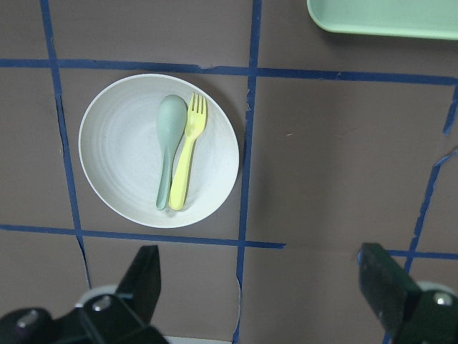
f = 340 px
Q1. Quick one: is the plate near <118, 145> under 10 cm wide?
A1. No.

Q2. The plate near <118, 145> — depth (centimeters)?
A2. 43.1

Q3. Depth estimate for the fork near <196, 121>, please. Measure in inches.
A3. 15.9

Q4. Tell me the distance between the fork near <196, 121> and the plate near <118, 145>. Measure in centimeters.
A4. 11.0

